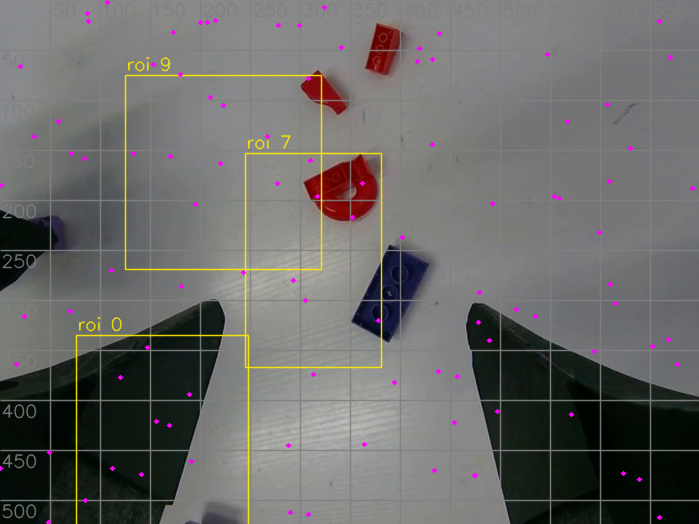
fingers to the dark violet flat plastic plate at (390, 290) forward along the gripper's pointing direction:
10.3 cm
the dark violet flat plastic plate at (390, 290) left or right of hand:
right
